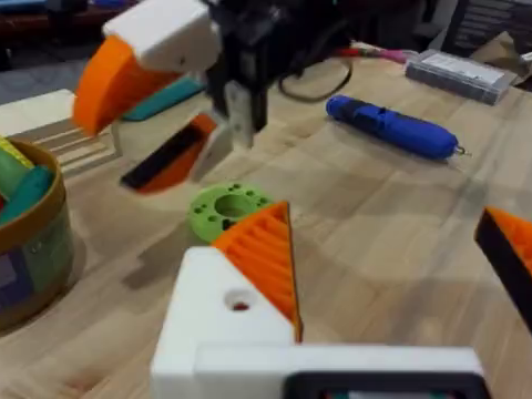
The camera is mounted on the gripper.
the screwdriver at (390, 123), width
The width of the screwdriver at (390, 123) is 4.3 centimeters.
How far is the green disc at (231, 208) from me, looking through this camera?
Along the camera's viewing axis, the green disc at (231, 208) is 43.7 centimeters out.
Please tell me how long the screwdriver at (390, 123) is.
The object referred to as the screwdriver at (390, 123) is roughly 22.5 centimeters long.
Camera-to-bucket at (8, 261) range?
The camera is separated from the bucket at (8, 261) by 26.7 centimeters.
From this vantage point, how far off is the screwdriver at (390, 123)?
The depth of the screwdriver at (390, 123) is 58.0 centimeters.
